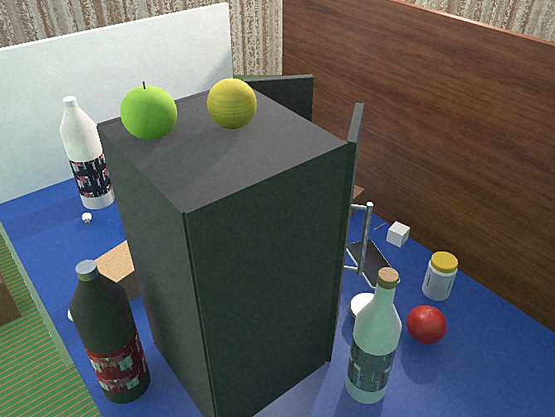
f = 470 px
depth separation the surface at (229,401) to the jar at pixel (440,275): 23.7 centimetres
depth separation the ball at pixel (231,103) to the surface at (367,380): 21.6 centimetres
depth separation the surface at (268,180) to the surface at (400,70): 78.7 centimetres
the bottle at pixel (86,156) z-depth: 121.6 centimetres
